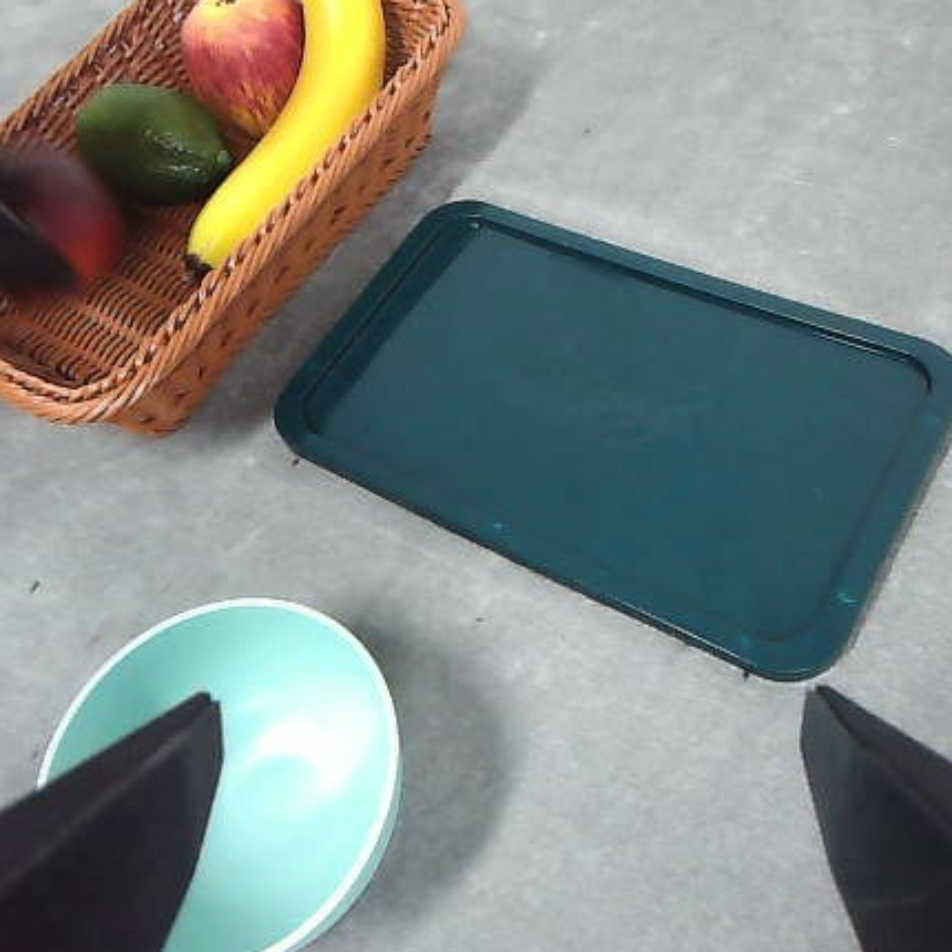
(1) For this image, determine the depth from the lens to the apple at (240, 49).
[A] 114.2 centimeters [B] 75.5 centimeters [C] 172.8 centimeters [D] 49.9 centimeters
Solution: [D]
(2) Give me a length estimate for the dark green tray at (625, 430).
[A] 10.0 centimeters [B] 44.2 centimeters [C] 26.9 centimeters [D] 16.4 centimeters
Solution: [C]
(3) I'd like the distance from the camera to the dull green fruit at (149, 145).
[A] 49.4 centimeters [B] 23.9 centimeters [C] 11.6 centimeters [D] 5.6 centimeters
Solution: [A]
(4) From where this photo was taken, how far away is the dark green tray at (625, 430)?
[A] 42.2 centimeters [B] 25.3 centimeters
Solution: [A]
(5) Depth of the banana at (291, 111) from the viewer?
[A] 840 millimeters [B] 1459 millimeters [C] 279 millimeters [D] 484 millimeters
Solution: [D]
